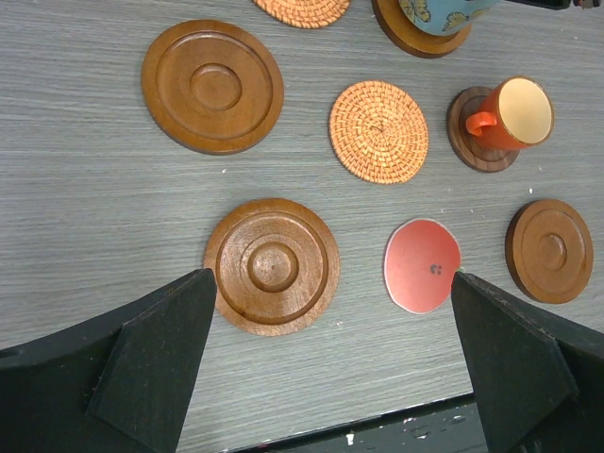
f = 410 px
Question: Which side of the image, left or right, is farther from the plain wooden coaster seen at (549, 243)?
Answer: Left

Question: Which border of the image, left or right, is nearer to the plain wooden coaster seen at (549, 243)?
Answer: Right

